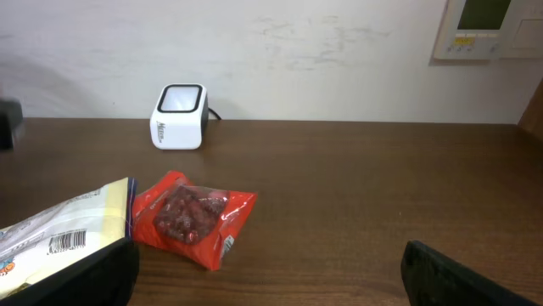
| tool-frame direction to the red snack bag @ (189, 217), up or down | down |
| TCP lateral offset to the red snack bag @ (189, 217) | 0.086 m left |
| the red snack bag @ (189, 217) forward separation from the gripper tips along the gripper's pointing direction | 0.165 m |
